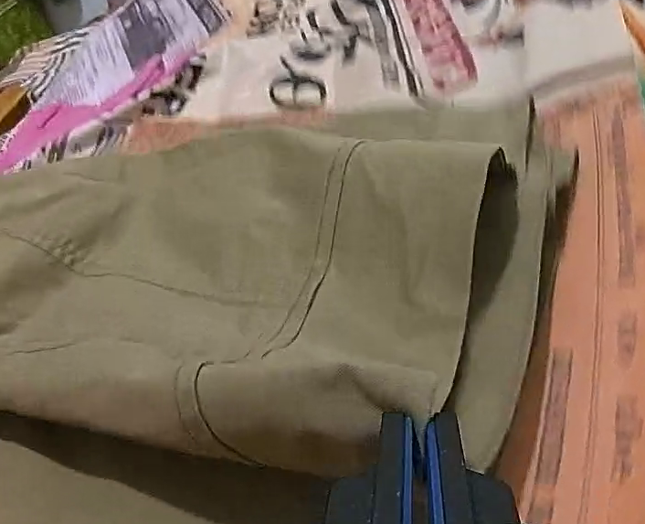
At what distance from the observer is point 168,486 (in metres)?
0.183

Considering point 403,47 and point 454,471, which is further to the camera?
point 403,47

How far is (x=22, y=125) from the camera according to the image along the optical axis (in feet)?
2.105

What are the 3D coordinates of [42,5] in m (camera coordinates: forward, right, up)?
(1.616, -0.982, 0.870)

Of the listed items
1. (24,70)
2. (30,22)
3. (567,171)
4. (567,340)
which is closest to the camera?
(567,340)

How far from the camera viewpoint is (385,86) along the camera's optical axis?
0.414 meters

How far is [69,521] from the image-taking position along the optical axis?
176 mm

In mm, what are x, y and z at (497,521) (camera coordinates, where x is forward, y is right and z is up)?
(82, 27, -42)

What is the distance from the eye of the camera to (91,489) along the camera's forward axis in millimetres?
185

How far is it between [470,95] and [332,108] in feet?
0.341

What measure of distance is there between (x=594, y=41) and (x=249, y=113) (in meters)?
0.271

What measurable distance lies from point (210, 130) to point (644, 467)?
0.388 m

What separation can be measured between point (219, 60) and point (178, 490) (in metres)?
0.401

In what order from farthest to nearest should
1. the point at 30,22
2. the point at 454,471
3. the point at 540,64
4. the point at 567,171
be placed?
the point at 30,22 → the point at 540,64 → the point at 567,171 → the point at 454,471

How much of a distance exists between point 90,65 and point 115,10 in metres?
0.146

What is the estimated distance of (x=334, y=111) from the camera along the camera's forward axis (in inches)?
15.41

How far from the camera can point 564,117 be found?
13.28 inches

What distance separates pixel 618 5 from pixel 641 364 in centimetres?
32.7

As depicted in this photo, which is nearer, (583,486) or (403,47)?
(583,486)

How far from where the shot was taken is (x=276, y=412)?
142 millimetres

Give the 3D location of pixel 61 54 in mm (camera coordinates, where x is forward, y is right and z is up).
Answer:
(1054, -565, 438)

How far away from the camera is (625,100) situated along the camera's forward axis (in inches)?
12.65

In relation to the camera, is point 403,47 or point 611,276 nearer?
point 611,276
